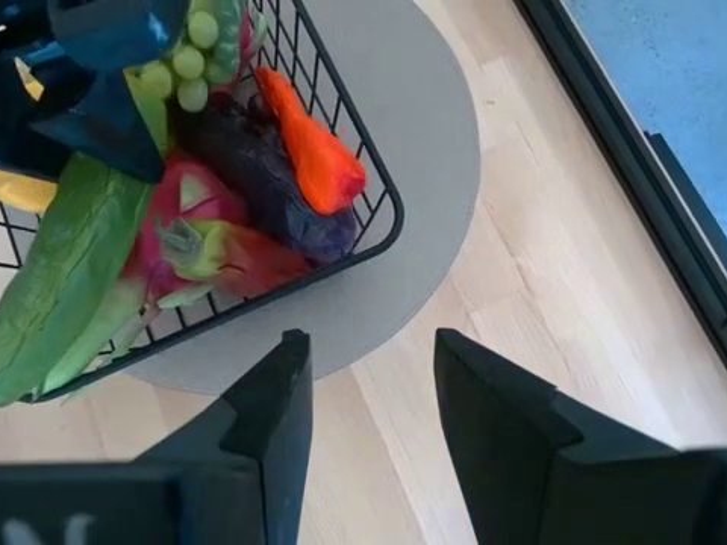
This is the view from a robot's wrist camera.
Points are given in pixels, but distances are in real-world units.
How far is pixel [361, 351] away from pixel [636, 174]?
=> 0.247 m.
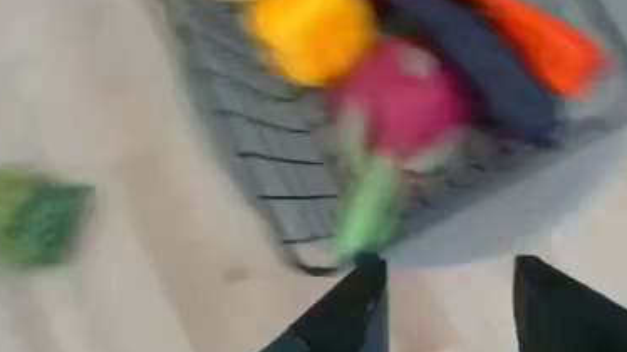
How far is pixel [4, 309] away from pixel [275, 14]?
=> 0.313 m.
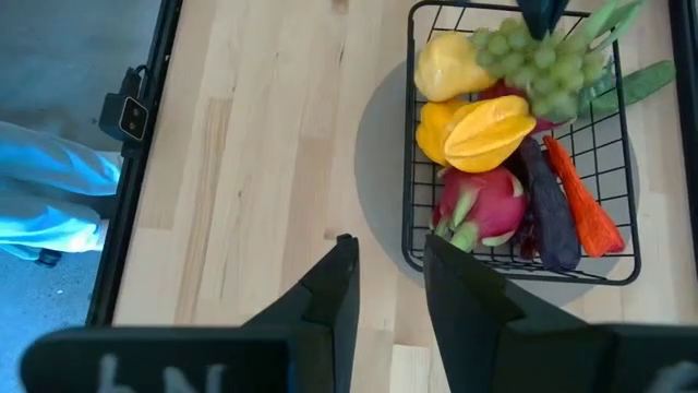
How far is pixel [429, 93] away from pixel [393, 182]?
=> 0.119 m.
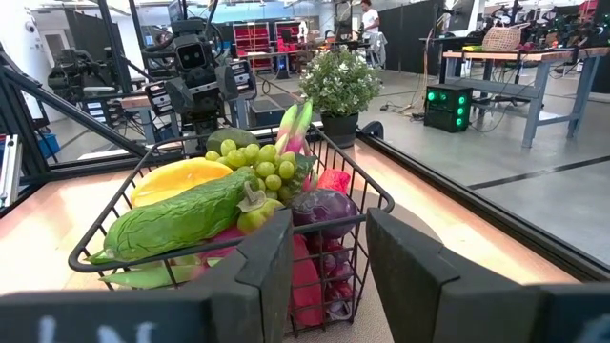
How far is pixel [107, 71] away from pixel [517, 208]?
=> 2.775 m.
